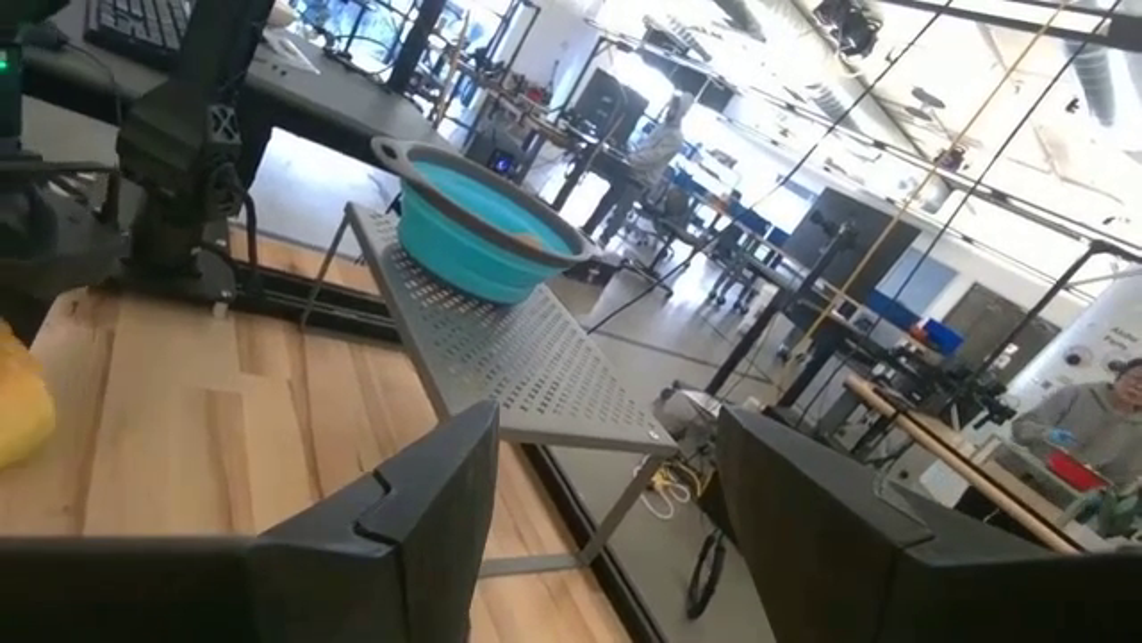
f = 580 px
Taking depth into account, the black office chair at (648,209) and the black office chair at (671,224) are 23.0 cm apart.
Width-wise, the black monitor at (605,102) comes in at 46.5 cm.
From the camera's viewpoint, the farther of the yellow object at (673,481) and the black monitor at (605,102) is the black monitor.
